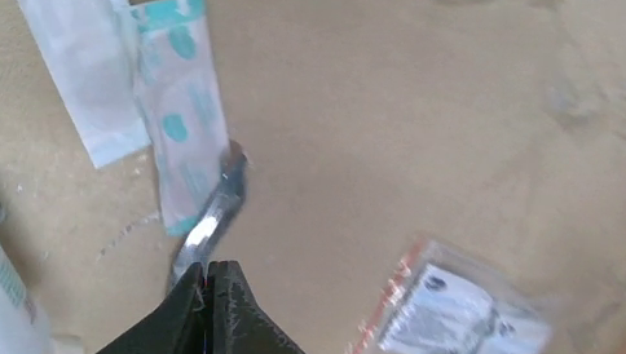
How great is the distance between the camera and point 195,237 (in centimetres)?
21.6

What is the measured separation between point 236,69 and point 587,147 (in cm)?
19.2

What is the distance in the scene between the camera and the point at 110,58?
173 millimetres

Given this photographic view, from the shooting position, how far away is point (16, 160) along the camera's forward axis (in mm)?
177

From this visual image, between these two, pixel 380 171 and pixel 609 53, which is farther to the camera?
pixel 609 53

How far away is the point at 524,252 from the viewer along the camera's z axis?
0.308 metres

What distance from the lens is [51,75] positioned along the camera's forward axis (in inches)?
6.63

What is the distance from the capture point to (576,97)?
277mm

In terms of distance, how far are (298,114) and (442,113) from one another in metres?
0.068

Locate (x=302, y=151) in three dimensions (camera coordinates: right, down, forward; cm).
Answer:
(-0.5, -1.0, 22.4)

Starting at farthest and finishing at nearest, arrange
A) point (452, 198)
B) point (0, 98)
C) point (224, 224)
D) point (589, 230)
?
point (589, 230) > point (452, 198) > point (224, 224) > point (0, 98)

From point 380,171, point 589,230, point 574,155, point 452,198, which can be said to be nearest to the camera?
point 380,171

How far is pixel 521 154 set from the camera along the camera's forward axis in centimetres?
27.7

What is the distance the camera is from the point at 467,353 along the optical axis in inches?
12.16

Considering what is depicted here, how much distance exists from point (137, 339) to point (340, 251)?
167mm

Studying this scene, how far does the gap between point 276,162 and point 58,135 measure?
0.082 m

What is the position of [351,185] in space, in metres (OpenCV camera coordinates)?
(0.015, 0.004, 0.241)

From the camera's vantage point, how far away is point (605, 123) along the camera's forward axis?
293 mm

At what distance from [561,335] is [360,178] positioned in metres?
0.197

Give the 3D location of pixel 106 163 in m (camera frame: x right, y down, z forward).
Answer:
(-0.072, -0.005, 0.187)

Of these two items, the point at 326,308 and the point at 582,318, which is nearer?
the point at 326,308
